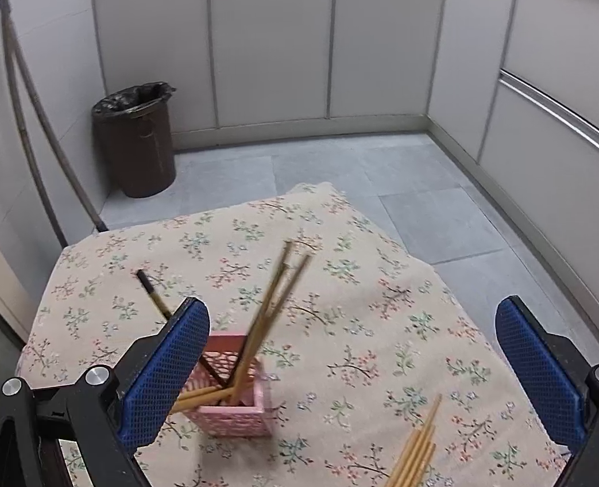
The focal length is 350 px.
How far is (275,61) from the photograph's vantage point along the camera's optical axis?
42.34 inches

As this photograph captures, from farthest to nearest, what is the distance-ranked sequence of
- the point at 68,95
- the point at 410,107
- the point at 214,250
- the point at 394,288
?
the point at 410,107
the point at 68,95
the point at 214,250
the point at 394,288

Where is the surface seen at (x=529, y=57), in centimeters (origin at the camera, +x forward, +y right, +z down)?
(65.9, 56.9, -46.0)

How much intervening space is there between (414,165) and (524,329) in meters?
1.172

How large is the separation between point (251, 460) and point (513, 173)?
932mm

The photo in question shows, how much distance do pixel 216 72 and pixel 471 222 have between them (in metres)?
0.952

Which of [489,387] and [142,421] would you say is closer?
[142,421]

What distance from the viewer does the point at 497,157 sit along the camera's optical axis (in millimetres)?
903

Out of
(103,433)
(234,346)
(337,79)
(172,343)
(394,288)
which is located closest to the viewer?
(103,433)

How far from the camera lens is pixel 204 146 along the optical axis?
125.9 cm

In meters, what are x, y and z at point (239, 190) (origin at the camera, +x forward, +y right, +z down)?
(1.093, -0.189, -0.162)

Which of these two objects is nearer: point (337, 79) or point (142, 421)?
point (142, 421)

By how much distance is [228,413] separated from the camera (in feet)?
0.823

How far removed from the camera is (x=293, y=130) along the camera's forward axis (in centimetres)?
127.5

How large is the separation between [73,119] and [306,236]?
811 millimetres

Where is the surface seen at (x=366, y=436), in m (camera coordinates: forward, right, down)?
(0.316, 0.060, 0.197)

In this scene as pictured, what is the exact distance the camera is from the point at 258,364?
28.2 cm

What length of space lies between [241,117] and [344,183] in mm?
452

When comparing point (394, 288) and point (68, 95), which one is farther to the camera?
point (68, 95)

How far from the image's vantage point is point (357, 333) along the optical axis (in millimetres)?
412

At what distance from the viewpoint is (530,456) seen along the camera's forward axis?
26.4 centimetres

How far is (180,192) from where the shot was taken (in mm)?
1094

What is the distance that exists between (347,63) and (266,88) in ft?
0.975
